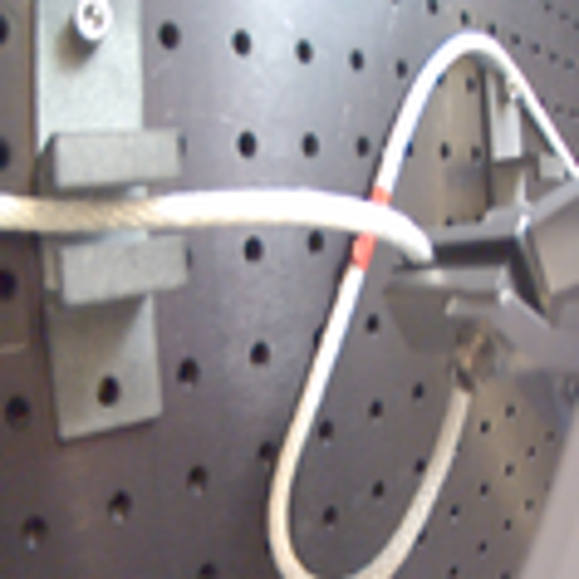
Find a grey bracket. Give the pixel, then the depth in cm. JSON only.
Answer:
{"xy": [120, 272], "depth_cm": 10.7}

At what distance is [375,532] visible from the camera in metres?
0.195

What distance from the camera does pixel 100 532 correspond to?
132mm

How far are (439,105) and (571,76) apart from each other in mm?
160

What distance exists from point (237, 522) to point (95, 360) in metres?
0.062

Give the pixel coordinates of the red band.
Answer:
(370, 242)

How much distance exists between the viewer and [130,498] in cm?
13.9

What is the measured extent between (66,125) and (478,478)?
21.6 centimetres

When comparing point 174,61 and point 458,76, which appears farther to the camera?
point 458,76

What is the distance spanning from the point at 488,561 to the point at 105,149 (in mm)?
243

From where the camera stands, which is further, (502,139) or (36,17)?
(502,139)

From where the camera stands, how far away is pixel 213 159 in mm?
151

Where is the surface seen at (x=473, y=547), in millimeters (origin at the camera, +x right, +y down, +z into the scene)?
(93, 98, 238)

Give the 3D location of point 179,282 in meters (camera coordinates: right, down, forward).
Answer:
(-0.025, -0.001, 0.116)

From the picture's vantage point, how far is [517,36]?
257mm

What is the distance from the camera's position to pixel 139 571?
13.8cm

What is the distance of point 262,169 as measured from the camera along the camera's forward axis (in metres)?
0.161

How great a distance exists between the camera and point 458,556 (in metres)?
0.230

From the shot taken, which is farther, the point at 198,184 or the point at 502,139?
the point at 502,139
